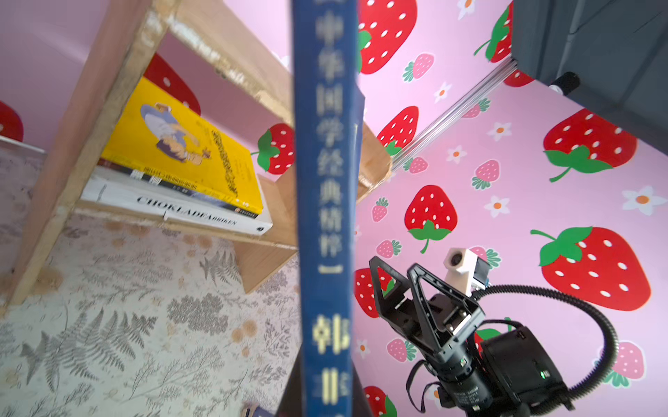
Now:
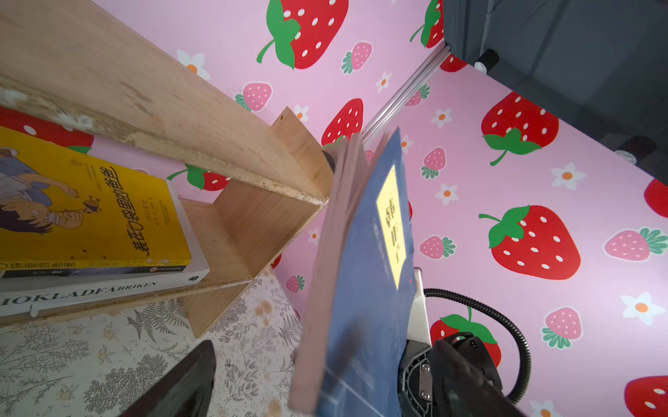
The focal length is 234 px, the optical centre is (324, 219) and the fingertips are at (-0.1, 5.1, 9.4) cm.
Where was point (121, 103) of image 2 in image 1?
[256, 71]
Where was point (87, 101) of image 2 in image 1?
[243, 64]
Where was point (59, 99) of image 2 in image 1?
[232, 60]
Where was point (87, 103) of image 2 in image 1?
[243, 65]
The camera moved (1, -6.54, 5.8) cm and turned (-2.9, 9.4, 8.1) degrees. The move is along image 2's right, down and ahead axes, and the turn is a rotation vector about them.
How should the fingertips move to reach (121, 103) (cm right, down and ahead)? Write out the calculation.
Match in image 1: (256, 71)
Lens distortion: small
Corrected for the turn = (256, 71) rotated by (2.9, -9.4, -8.1) degrees = (185, 57)
Disparity in x = 185 - 121 = 64 px
Pixels from centre = 185 - 324 = -139 px
Depth = (focal length * move right - pixels from centre * move ahead) / disparity = (234 * 1 - (-139) * 5.8) / 64 = (234 - (-806.2)) / 64 = 1040.2 / 64 = 16.3 cm
Right of the camera: about -14.1 cm
Down from the camera: about -7.6 cm
From the fingertips = (right, down, depth) - fingertips = (-14.1, -7.6, 16.3) - (-0.1, 5.1, 9.4) = (-14.0, -12.7, 6.9) cm
Would closing now pinch that exact spot? no
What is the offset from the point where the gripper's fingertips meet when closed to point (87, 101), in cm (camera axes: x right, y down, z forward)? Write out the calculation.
Match in image 1: (243, 64)
Lens distortion: small
Corrected for the turn = (243, 64) rotated by (2.9, -9.4, -8.1) degrees = (168, 50)
Disparity in x = 168 - 87 = 81 px
Pixels from centre = 168 - 324 = -156 px
Depth = (focal length * move right - pixels from centre * move ahead) / disparity = (234 * 1 - (-156) * 5.8) / 81 = (234 - (-904.8)) / 81 = 1138.8 / 81 = 14.1 cm
Right of the camera: about -14.3 cm
Down from the camera: about -6.7 cm
From the fingertips = (right, down, depth) - fingertips = (-14.3, -6.7, 14.1) - (-0.1, 5.1, 9.4) = (-14.2, -11.8, 4.7) cm
Would closing now pinch that exact spot? no
